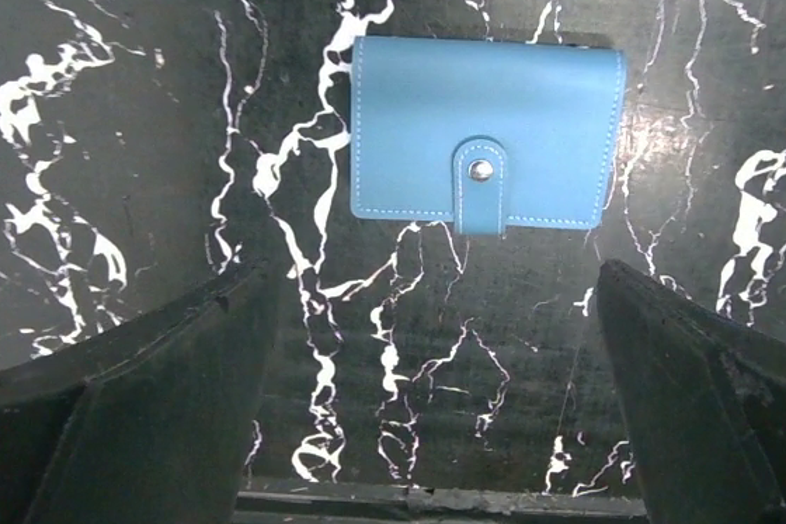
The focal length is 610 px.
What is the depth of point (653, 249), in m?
0.284
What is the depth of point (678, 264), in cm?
28.8
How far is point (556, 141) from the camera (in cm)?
23.9
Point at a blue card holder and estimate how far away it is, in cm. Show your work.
Location: (487, 117)
Edges: (353, 131), (614, 144)
Size in the image = √((614 − 353)² + (144 − 131)²) = 261 px
Physical size ≈ 10.3 cm
Distance = focal length × physical size ÷ size in the image = 610 × 10.3 ÷ 261 = 24.1 cm
